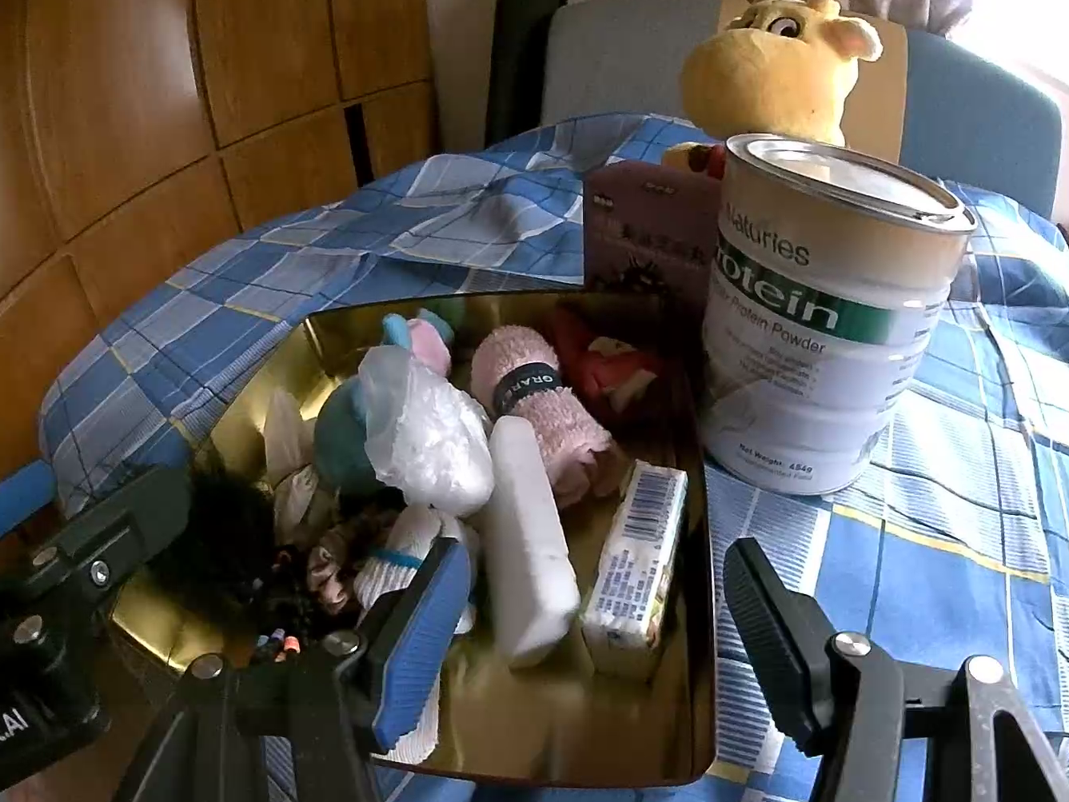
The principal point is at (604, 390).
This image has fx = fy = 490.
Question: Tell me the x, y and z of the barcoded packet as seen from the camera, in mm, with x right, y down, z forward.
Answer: [14, 55, 160]

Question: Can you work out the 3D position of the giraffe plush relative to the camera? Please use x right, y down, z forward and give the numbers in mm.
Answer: [97, -187, 204]

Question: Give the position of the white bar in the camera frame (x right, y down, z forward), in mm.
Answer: [-23, 46, 170]

